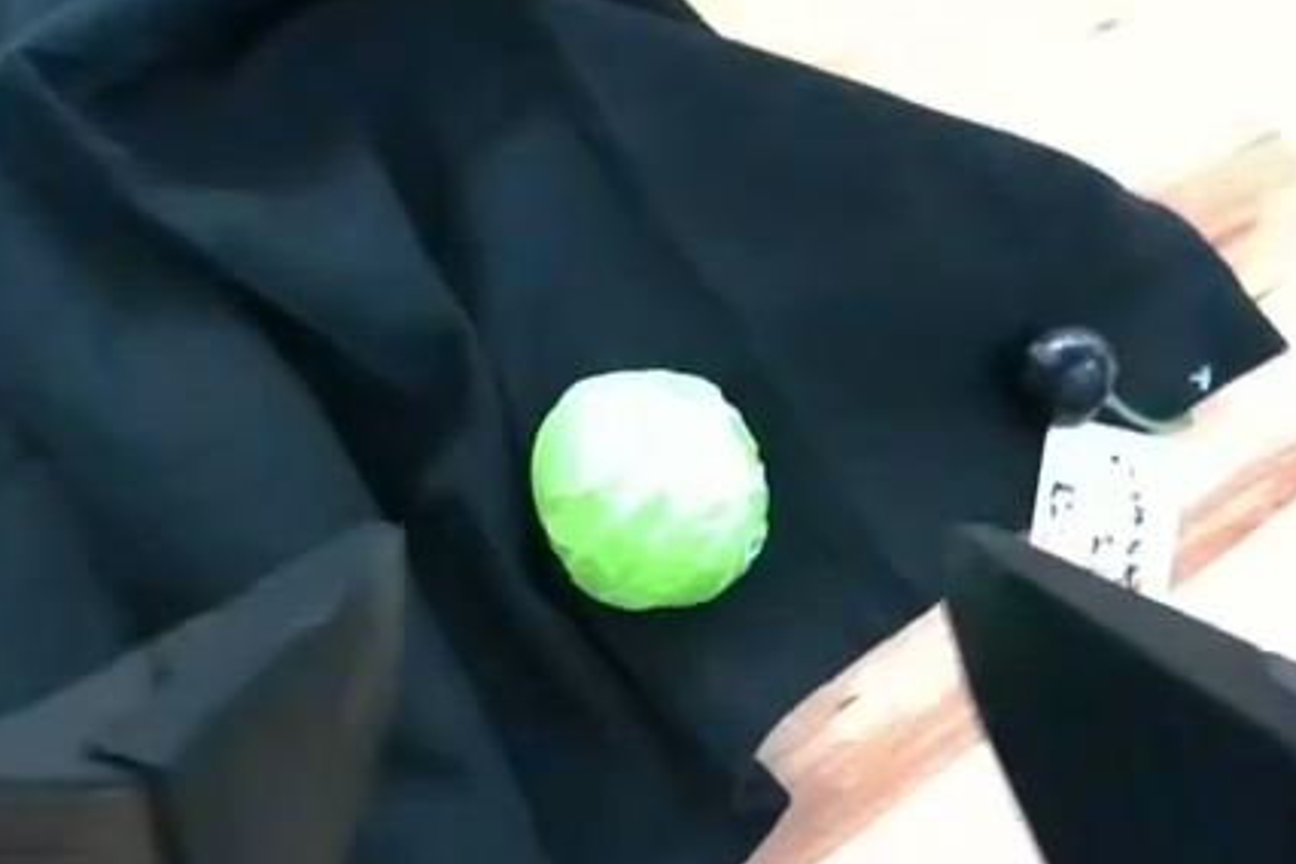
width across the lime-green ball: 2in
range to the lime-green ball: 7in
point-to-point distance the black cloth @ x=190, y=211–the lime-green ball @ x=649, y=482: 4in
